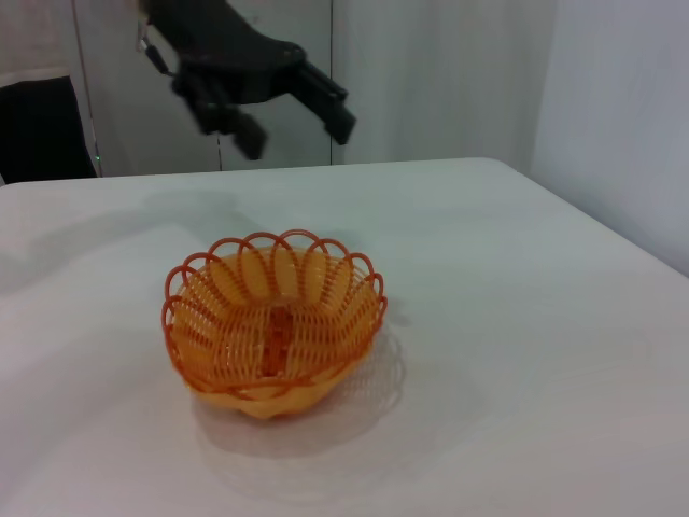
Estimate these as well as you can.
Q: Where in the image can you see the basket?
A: (275, 329)
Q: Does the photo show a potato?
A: no
